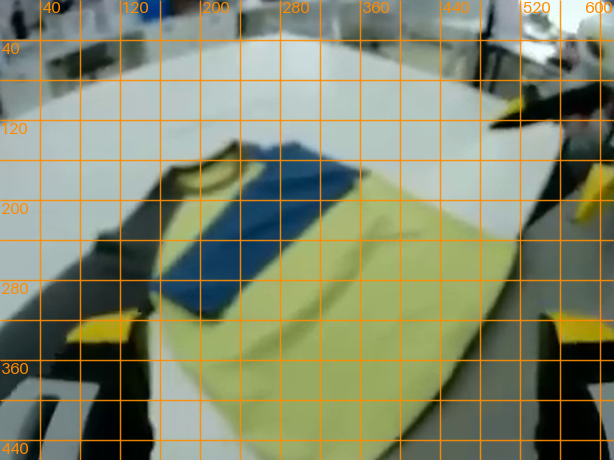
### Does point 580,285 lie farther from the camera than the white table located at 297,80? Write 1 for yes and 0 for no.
0

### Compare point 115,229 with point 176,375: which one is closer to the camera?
Point 176,375

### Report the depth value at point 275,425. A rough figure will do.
9 inches

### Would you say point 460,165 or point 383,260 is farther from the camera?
Point 460,165

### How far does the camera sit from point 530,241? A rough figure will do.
15 inches

